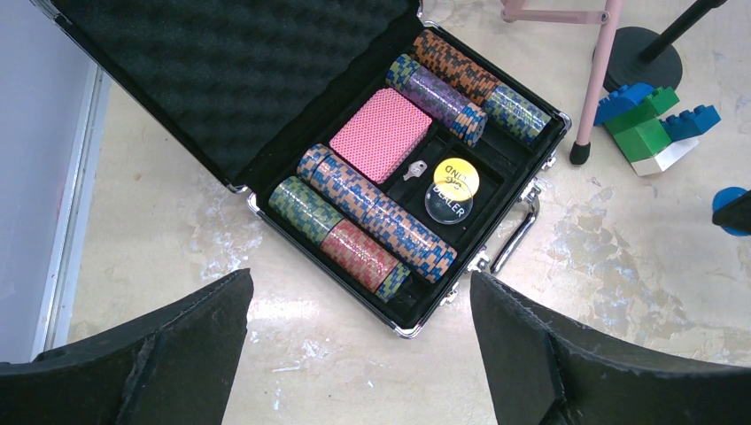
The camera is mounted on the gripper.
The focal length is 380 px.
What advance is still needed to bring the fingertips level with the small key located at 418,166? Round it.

0.24 m

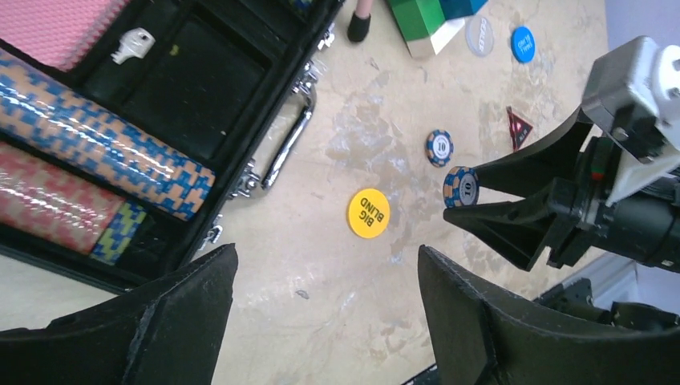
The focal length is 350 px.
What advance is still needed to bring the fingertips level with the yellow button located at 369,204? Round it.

0.14 m

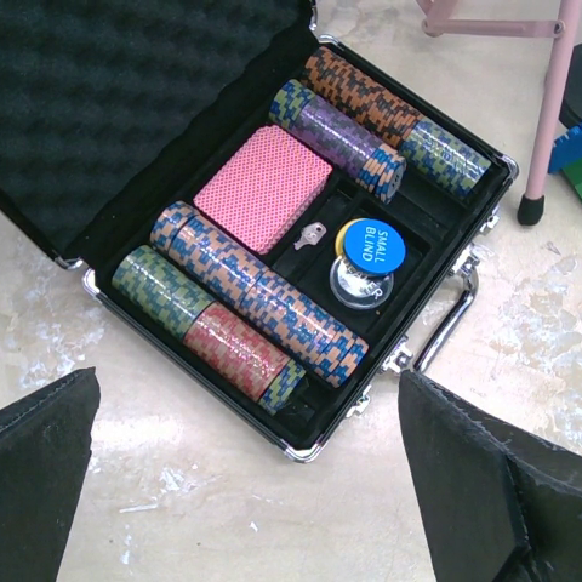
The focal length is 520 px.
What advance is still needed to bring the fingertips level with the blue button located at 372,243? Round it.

0.22 m

